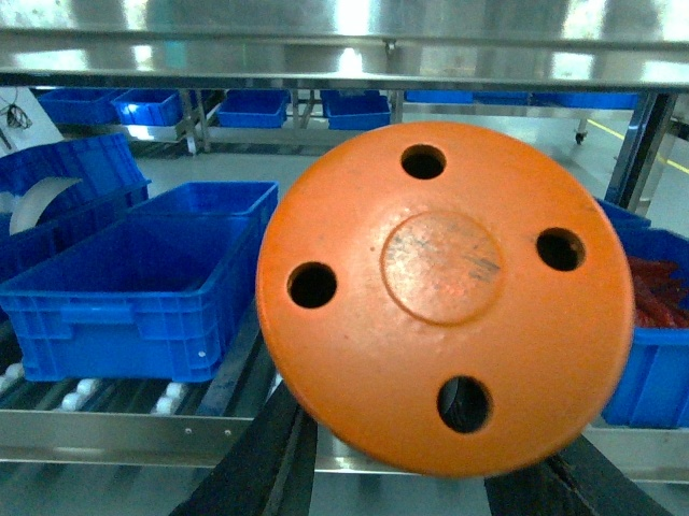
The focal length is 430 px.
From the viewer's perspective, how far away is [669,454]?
2.106ft

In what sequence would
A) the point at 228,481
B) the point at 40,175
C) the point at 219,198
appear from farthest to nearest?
the point at 219,198 > the point at 40,175 > the point at 228,481

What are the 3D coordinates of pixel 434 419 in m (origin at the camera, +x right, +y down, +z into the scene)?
(0.013, 0.025, 0.071)

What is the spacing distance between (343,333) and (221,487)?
0.03 meters

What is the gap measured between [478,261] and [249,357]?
71.4 cm

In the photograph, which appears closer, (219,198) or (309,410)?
(309,410)

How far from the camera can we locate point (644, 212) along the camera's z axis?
123.1 centimetres

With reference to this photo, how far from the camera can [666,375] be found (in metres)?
0.61

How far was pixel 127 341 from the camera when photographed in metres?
0.67

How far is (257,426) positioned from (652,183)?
4.631ft

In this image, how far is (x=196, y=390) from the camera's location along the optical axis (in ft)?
2.35

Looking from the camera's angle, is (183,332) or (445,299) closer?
(445,299)

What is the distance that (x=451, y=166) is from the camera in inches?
3.05

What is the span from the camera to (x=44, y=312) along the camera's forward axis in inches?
25.25

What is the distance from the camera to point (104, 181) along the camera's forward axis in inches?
48.01

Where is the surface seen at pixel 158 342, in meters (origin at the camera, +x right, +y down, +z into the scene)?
(-0.298, 0.115, 0.665)

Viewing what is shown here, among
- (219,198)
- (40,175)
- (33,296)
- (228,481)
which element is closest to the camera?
(228,481)

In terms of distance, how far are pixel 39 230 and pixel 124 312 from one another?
1.628 ft

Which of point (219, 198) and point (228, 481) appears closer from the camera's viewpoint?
point (228, 481)

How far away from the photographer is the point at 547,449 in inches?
2.67

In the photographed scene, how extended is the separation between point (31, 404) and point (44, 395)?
0.079 feet

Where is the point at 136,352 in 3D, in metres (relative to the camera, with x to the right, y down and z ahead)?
(-0.338, 0.132, 0.674)

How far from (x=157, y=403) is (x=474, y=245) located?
71.1 cm
